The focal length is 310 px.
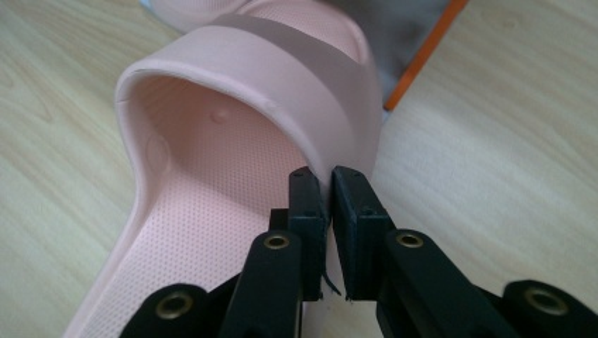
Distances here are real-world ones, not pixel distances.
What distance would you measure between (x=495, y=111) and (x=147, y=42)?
287 millimetres

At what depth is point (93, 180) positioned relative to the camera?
0.228 meters

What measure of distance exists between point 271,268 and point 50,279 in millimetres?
232

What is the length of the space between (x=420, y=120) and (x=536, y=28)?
0.131 m

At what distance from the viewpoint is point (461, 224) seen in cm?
21.4

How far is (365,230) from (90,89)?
10.48 inches

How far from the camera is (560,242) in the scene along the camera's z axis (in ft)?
0.688

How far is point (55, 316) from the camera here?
20.5cm

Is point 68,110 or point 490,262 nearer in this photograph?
point 490,262

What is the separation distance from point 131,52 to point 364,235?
26.5cm

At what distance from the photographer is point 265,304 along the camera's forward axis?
53 mm

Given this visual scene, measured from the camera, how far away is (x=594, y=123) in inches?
9.05

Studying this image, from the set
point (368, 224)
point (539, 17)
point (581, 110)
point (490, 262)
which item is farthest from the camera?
point (539, 17)

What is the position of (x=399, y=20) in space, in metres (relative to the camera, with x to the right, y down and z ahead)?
(0.083, -0.122, 0.250)

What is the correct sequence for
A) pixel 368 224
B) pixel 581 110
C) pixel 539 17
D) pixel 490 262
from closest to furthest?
pixel 368 224 → pixel 490 262 → pixel 581 110 → pixel 539 17

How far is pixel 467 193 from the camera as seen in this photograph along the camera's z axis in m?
0.220

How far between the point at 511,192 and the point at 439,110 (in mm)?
78

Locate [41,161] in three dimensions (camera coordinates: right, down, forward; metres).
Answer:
(-0.197, -0.006, 0.233)

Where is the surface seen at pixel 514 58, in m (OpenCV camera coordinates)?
(0.174, -0.089, 0.245)

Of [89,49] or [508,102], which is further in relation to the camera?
[89,49]

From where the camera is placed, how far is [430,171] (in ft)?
0.736

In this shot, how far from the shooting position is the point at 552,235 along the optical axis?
0.211m

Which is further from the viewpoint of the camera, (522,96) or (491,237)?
(522,96)
